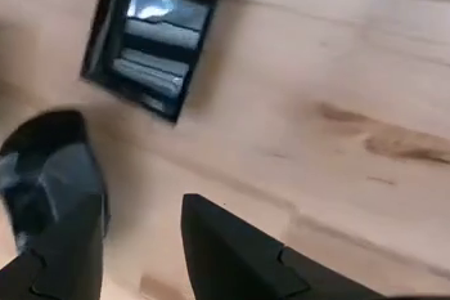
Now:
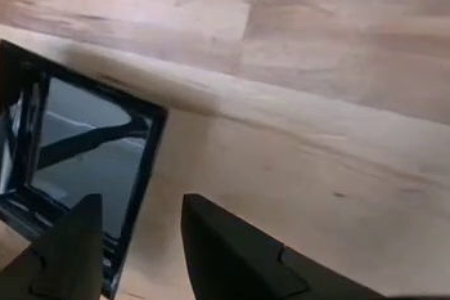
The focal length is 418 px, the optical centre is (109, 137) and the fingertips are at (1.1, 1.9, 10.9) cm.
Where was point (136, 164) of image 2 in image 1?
[195, 37]
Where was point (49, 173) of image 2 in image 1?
[128, 54]
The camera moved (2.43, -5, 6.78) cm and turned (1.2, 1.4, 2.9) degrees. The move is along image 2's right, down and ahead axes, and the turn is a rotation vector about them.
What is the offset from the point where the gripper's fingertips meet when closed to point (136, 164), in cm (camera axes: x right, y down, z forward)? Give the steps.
In image 1: (195, 37)
Lens distortion: small
Without the rotation = (195, 37) rotated by (-1.2, -1.4, -2.9) degrees = (179, 43)
Parallax in y = 43 - 164 = -121 px
Pixels from centre = 43 - 137 = -94 px
Depth = (focal length × move down - pixels from centre × move ahead) / parallax = (418 × (-5) - (-94) × 6.78) / (-121) = (-2090 - (-637.32)) / (-121) = -1452.68 / (-121) = 12.0 cm
Right of the camera = (x - centre x) × depth / focal length = (136 - 109) × 12.0 / 418 = 0.8 cm
Down from the camera = (y - centre y) × depth / focal length = (164 - 137) × 12.0 / 418 = 0.8 cm
Offset = (right, down, depth) - fingertips = (0.8, 0.8, 12.0) - (1.1, 1.9, 10.9) = (-0.3, -1.1, 1.1) cm
Between the fingers? maybe
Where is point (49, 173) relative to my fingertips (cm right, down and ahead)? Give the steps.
In image 1: (128, 54)
Lens distortion: small
Without the rotation = (128, 54) rotated by (-1.2, -1.4, -2.9) degrees = (114, 63)
Parallax in y = 63 - 173 = -110 px
Pixels from centre = 63 - 137 = -74 px
Depth = (focal length × move down - pixels from centre × move ahead) / parallax = (418 × (-5) - (-74) × 6.78) / (-110) = (-2090 - (-501.72)) / (-110) = -1588.28 / (-110) = 14.4 cm
Right of the camera = (x - centre x) × depth / focal length = (49 - 109) × 14.4 / 418 = -2.1 cm
Down from the camera = (y - centre y) × depth / focal length = (173 - 137) × 14.4 / 418 = 1.2 cm
Offset = (right, down, depth) - fingertips = (-2.1, 1.2, 14.4) - (1.1, 1.9, 10.9) = (-3.2, -0.7, 3.5) cm
Between the fingers? no
